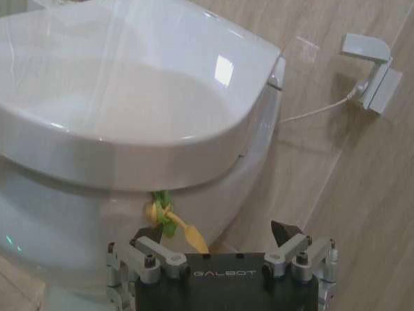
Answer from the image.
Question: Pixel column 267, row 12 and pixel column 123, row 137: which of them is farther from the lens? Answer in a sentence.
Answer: Pixel column 267, row 12 lies farther out.

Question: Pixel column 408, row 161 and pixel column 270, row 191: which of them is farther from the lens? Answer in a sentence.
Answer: Pixel column 270, row 191 lies farther out.

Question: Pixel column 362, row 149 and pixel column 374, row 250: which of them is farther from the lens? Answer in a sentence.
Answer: Pixel column 362, row 149 lies farther out.

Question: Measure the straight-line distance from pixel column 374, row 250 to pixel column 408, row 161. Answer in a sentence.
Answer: I'd say 145 millimetres.

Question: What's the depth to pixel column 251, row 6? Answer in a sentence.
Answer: It's roughly 768 millimetres from the lens.

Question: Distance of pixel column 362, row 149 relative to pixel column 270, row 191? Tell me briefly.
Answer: Estimated: 304 millimetres.

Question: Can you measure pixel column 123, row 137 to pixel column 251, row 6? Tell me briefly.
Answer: Just about 717 millimetres.

